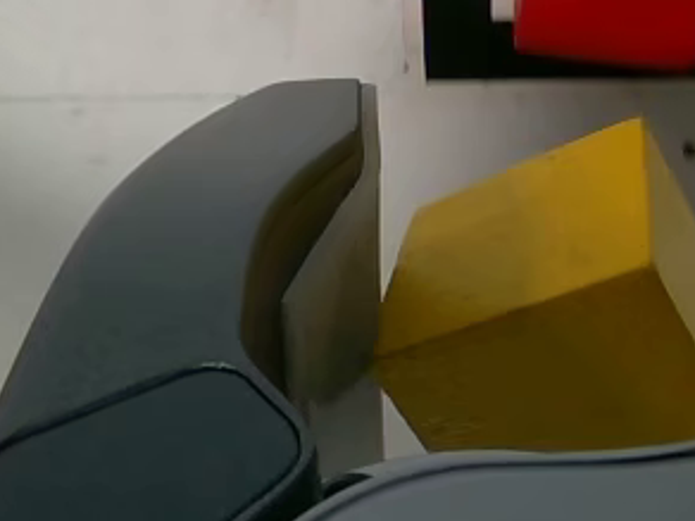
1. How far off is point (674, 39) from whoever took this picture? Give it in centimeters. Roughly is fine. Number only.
20
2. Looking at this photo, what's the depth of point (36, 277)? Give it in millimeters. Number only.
313
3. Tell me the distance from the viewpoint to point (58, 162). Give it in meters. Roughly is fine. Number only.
0.29
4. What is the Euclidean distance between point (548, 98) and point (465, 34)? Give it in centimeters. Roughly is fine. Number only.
3
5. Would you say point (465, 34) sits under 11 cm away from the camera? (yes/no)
No
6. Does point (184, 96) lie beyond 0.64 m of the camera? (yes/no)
No
